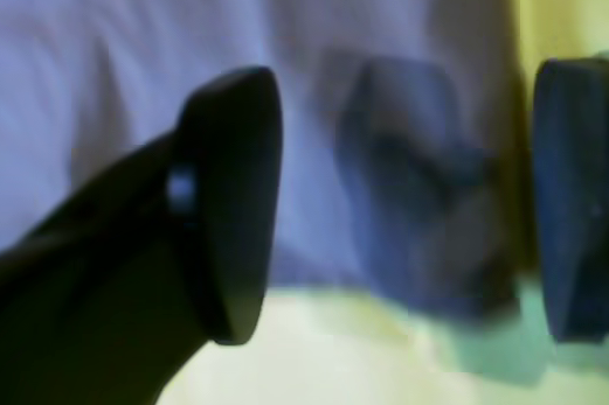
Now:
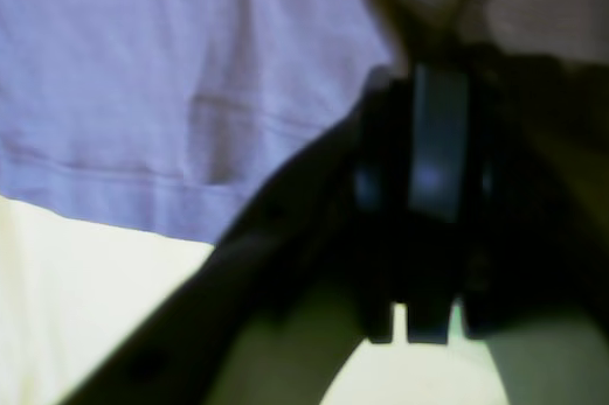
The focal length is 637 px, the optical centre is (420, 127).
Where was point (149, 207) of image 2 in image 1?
hidden
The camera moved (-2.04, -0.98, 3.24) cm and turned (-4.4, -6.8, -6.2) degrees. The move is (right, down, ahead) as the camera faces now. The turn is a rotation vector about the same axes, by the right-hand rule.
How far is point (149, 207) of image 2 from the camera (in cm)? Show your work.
In image 1: hidden, so can't triangulate
Depth by eye ≈ 20.0 cm
